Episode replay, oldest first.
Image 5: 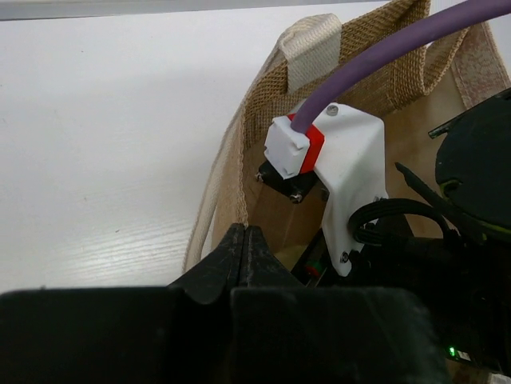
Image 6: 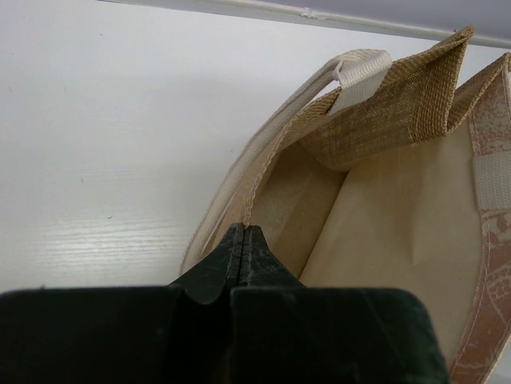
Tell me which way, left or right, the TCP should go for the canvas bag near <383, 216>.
right
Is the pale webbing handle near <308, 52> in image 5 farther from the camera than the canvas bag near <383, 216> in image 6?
No
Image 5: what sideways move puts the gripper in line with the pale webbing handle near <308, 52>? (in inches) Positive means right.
1.2
